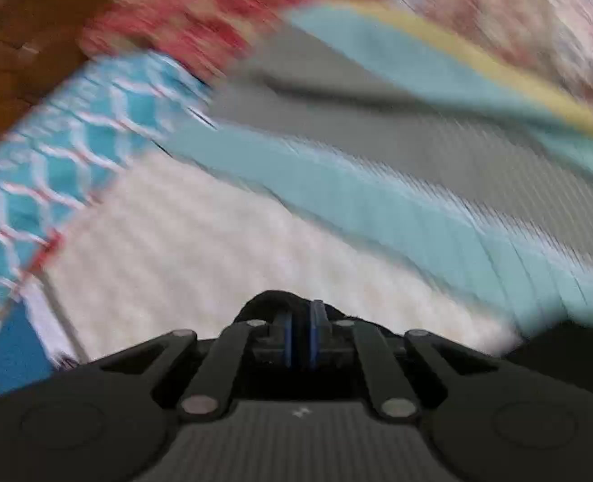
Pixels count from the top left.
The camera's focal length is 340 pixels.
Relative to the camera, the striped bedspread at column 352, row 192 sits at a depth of thirty-four centimetres.
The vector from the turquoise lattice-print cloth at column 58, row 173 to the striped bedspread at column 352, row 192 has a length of forty-seven centimetres.
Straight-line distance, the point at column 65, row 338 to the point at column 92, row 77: fifty-five centimetres.
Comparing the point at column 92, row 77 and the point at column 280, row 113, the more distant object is the point at column 92, row 77.
